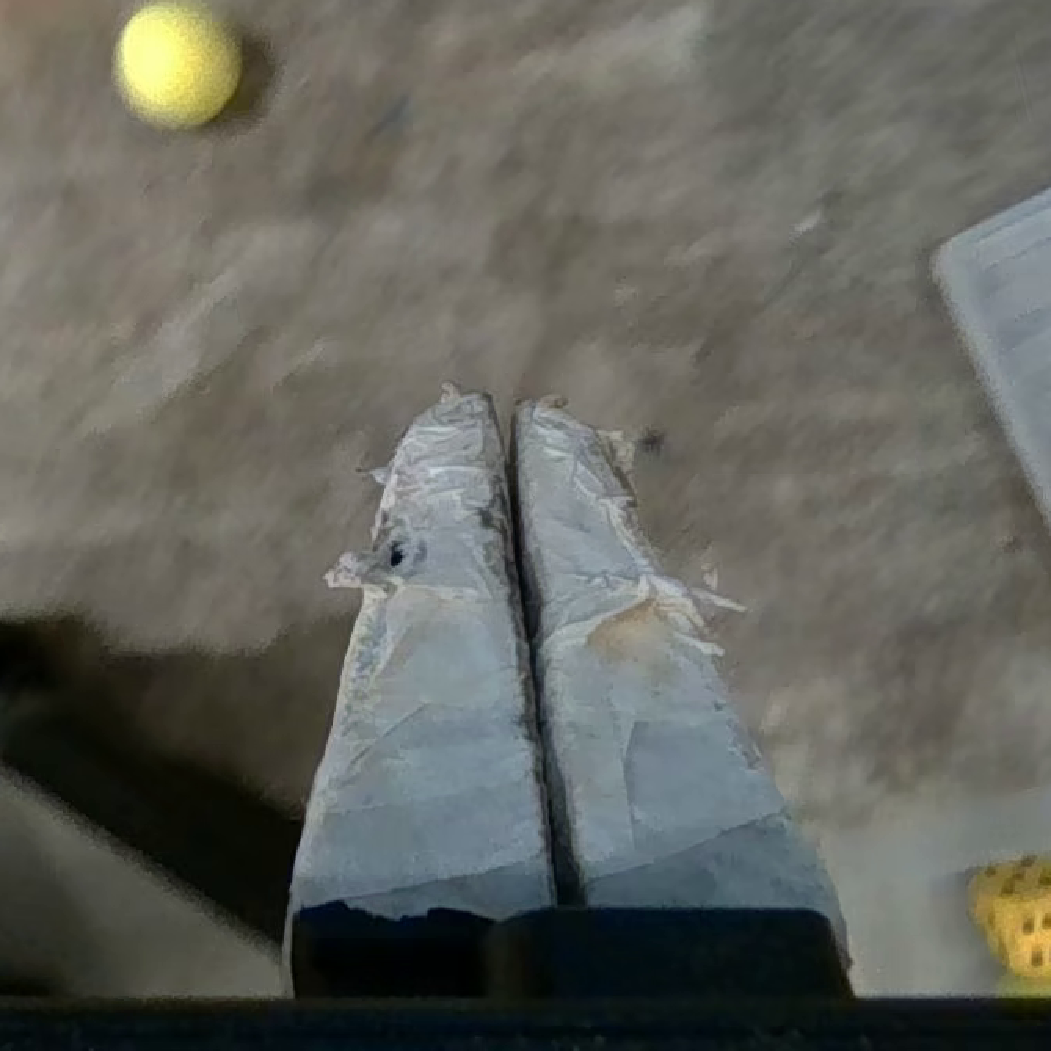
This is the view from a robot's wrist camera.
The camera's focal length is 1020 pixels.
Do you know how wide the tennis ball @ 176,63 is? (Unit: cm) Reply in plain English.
The true width of the tennis ball @ 176,63 is 6.6 cm.
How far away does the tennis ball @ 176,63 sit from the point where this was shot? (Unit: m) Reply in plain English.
Looking through the camera, the tennis ball @ 176,63 is about 0.553 m away.
